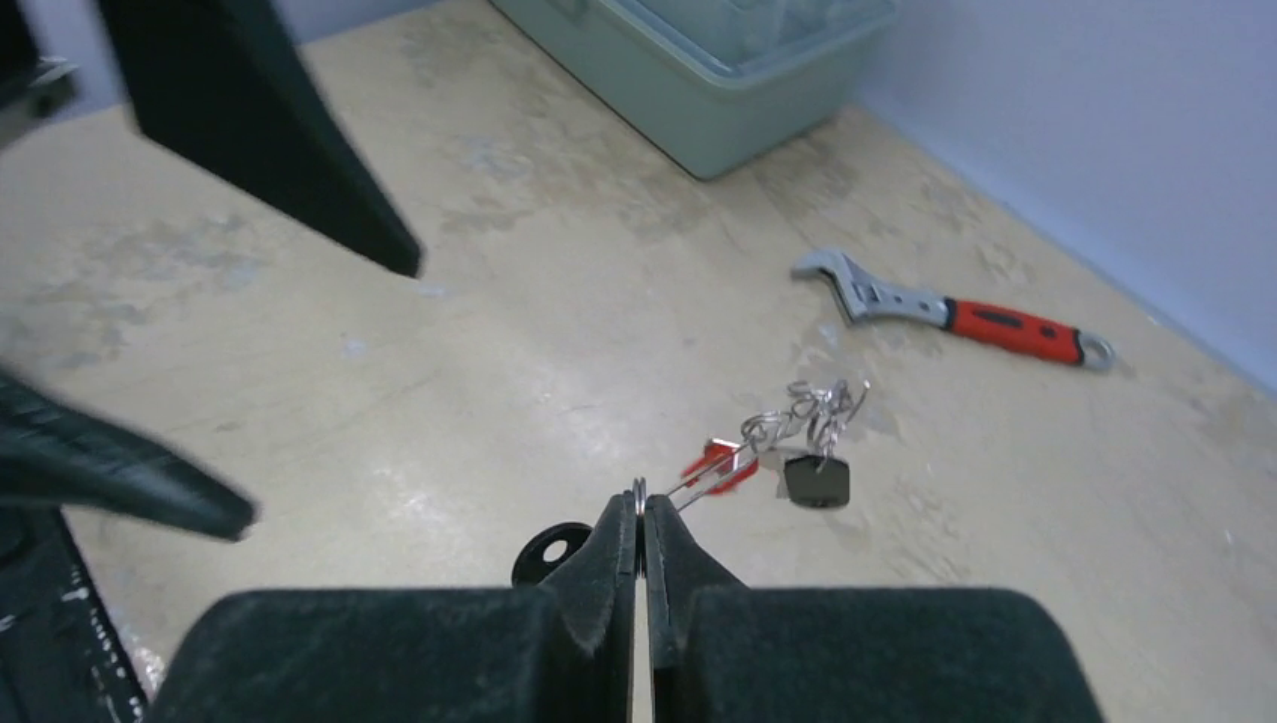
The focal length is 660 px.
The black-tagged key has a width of 0.042 meters.
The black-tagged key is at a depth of 0.430 meters.
